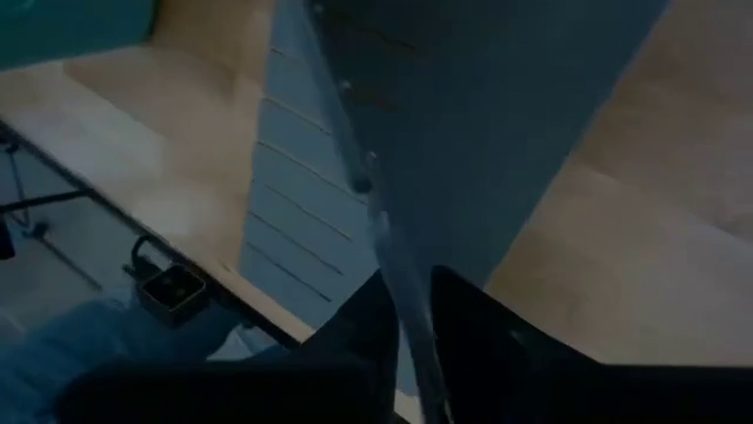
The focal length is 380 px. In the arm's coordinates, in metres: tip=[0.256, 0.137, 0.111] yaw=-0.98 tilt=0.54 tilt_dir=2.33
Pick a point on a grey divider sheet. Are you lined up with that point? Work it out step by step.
Grey divider sheet: at (307, 257)
Spot straight below the gripper: (503, 176)
Offset right in the image ≈ -0.140 m
Offset up in the image ≈ -0.096 m
Image right, in the arm's axes = (cos(yaw), sin(yaw)) = (cos(-0.98), sin(-0.98)) = (0.557, -0.830)
Image up, in the arm's axes = (-sin(yaw), cos(yaw)) = (0.830, 0.557)
Move = offset right * image right + offset up * image up = -0.140 * (0.557, -0.830) + (-0.096) * (0.830, 0.557) = (-0.158, 0.063) m
Target = tip + move = (0.256, 0.137) + (-0.158, 0.063) = (0.098, 0.200) m
Length of the move = sqrt((-0.158)^2 + 0.063^2) = 0.170 m
Lined up (within 0.02 m)? 0.170 >= 0.02, so no
